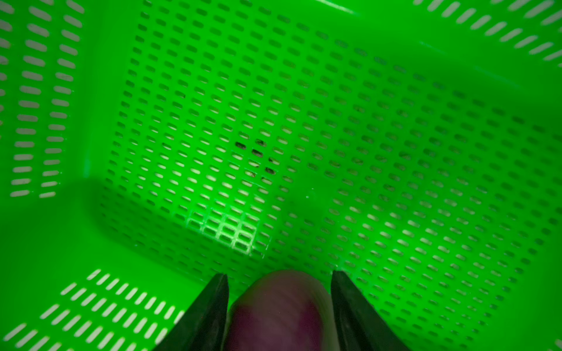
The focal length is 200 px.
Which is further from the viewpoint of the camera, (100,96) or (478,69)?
(100,96)

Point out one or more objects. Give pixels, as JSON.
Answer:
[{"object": "purple onion", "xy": [275, 313]}]

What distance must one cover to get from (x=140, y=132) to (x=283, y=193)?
0.104m

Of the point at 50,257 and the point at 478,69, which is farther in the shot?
the point at 50,257

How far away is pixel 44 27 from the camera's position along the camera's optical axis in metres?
0.096

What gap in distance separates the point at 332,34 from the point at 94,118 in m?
0.159

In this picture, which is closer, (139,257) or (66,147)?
(66,147)

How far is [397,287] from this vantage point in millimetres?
134

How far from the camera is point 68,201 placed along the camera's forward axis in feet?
0.451

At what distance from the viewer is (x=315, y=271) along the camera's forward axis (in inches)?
5.41

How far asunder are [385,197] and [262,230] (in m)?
0.083

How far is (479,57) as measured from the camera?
10.6 cm

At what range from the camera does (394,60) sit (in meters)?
0.110

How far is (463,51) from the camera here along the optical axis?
0.348ft

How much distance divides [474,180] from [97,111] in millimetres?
241

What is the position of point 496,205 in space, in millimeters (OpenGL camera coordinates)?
(132, -20, -119)

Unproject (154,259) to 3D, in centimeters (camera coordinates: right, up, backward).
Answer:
(-9.3, -6.4, -15.0)

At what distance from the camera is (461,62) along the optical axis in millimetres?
107
